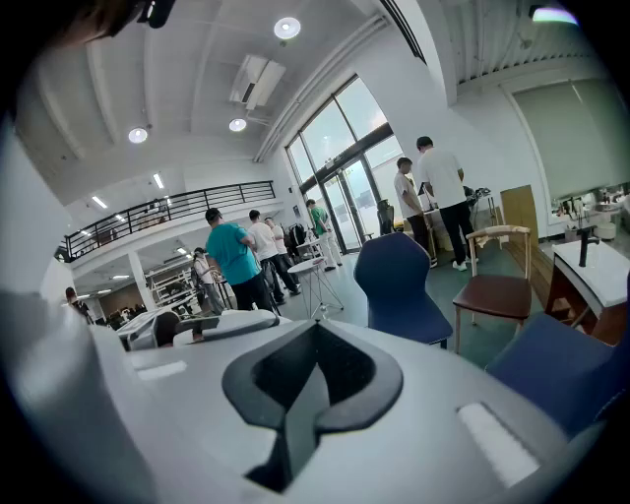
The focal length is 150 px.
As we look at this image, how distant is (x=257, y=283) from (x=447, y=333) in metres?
1.615

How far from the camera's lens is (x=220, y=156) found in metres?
4.066

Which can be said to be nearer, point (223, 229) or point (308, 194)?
point (223, 229)

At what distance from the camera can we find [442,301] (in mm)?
1112

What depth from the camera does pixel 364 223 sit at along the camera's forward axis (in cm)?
356.2

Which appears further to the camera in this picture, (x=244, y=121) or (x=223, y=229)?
(x=244, y=121)

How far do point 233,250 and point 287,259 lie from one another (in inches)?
56.91

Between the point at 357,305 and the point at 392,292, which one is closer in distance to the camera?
the point at 392,292

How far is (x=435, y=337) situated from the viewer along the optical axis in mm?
454

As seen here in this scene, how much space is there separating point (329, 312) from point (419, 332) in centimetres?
123.3

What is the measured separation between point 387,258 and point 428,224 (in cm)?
169.6

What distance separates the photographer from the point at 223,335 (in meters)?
0.102

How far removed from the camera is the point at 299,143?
4183mm

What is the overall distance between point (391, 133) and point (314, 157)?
229.8 cm

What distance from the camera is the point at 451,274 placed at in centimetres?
141.9

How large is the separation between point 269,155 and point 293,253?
3851mm

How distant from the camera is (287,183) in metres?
4.682

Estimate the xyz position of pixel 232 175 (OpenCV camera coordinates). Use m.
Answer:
(-2.911, -2.504, 4.361)

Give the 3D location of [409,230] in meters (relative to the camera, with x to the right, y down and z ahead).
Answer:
(1.524, -0.307, 2.248)

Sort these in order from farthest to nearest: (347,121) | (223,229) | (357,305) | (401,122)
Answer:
(347,121) > (401,122) > (357,305) > (223,229)

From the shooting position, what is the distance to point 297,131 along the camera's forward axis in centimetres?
395.9

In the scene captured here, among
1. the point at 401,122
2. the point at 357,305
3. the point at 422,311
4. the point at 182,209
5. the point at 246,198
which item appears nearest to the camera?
the point at 422,311

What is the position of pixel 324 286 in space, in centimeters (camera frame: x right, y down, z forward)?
(9.9, 62.8, 243.3)
